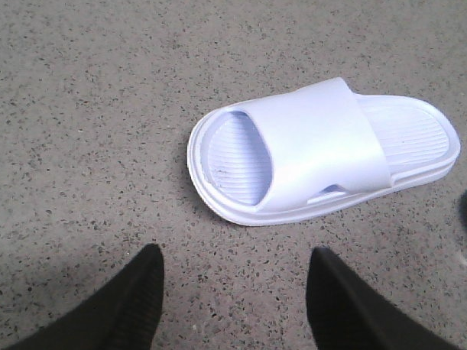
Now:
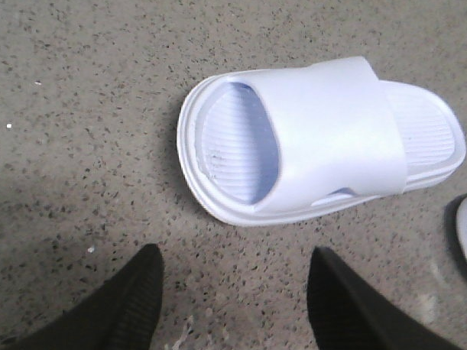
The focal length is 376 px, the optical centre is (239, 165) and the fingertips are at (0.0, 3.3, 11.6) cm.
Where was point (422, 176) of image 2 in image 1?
[416, 172]
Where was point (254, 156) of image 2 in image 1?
[256, 169]
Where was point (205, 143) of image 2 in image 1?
[211, 161]
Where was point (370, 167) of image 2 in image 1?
[353, 165]
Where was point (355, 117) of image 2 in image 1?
[334, 126]
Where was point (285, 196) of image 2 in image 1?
[281, 196]
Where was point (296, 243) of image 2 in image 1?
[304, 239]
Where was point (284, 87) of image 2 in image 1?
[272, 109]
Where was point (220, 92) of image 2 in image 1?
[222, 120]
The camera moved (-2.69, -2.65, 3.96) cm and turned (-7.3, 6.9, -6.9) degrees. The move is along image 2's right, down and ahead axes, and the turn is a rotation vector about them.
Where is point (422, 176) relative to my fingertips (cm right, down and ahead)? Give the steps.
In image 1: (416, 172)
Lens distortion: small
Without the rotation = (416, 172) rotated by (7.3, -6.9, 6.9) degrees = (365, 142)
Parallax in x = 365 - 422 = -57 px
Pixels from centre = 365 - 239 = 126 px
Depth = (focal length * move right - pixels from centre * move ahead) / parallax = (376 * (-2.69) - 126 * 3.96) / (-57) = (-1011.44 - 498.96) / (-57) = -1510.4 / (-57) = 26.5 cm
Right of the camera ~ 12.7 cm
Down from the camera ~ 0.8 cm
From the fingertips = (right, down, depth) - fingertips = (12.7, 0.8, 26.5) - (0.0, 3.3, 11.6) = (12.7, -2.5, 14.9) cm
Between the fingers? no
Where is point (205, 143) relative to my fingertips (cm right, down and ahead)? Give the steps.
In image 1: (211, 161)
Lens distortion: small
Without the rotation = (211, 161) rotated by (7.3, -6.9, 6.9) degrees = (168, 106)
Parallax in x = 168 - 205 = -37 px
Pixels from centre = 168 - 239 = -71 px
Depth = (focal length * move right - pixels from centre * move ahead) / parallax = (376 * (-2.69) - (-71) * 3.96) / (-37) = (-1011.44 - (-281.16)) / (-37) = -730.28 / (-37) = 19.7 cm
Right of the camera = (x - centre x) * depth / focal length = (205 - 239) * 19.7 / 376 = -1.8 cm
Down from the camera = (y - centre y) * depth / focal length = (143 - 165) * 19.7 / 376 = -1.2 cm
From the fingertips = (right, down, depth) - fingertips = (-1.8, -1.2, 19.7) - (0.0, 3.3, 11.6) = (-1.8, -4.5, 8.1) cm
Between the fingers? no
